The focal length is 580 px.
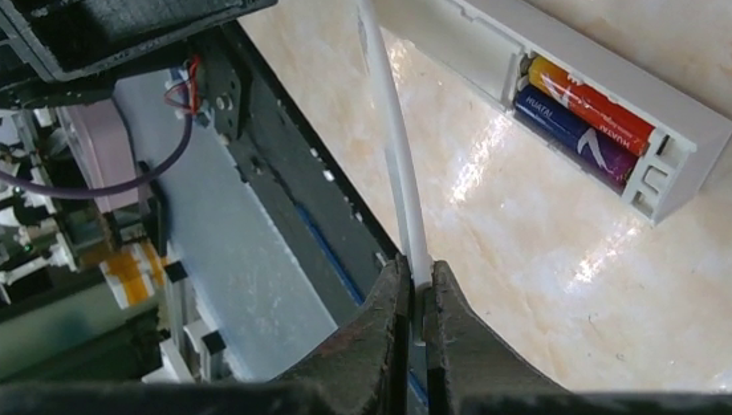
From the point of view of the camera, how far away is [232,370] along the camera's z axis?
828mm

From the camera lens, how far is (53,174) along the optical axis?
2.853 m

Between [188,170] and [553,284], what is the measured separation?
486 millimetres

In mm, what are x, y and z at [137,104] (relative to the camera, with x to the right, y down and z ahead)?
(-272, -125, 724)

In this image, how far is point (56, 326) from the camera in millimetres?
4304

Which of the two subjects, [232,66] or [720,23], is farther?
[232,66]

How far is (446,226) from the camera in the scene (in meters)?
0.278

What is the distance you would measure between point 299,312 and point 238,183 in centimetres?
12.1

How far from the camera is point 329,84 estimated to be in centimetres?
32.3

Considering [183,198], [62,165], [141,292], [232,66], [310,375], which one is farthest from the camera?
[141,292]

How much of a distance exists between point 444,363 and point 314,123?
286 mm

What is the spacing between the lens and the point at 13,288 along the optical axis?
3964mm

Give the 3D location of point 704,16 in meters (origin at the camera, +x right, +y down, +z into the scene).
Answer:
(0.089, -0.050, 0.139)

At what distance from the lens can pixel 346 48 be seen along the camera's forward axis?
0.295 metres

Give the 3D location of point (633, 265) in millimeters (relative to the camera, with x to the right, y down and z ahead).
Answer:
(93, 20, 190)

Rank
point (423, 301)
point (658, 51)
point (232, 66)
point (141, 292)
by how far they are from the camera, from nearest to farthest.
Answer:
point (423, 301) → point (658, 51) → point (232, 66) → point (141, 292)

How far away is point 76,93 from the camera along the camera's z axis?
40.7 cm

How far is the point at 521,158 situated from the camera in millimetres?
217

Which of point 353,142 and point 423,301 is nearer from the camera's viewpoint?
point 423,301

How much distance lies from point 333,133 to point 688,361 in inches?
8.81

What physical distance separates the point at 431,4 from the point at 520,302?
13.4 cm

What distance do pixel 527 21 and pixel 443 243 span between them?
0.136m

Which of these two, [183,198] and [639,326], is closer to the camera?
[639,326]
